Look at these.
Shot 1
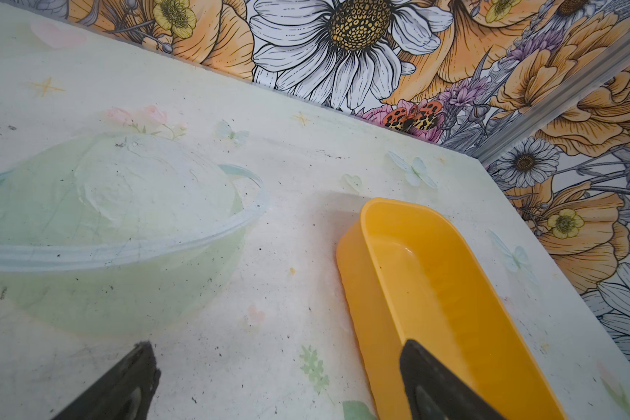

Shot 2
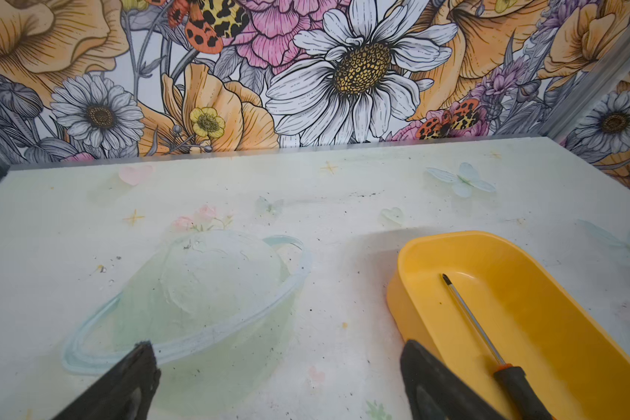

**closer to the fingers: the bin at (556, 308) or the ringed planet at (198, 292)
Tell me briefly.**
The ringed planet, it's closer.

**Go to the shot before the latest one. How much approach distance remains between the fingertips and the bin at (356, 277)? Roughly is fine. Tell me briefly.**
About 130 mm, forward only.

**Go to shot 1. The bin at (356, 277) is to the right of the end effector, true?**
Yes.

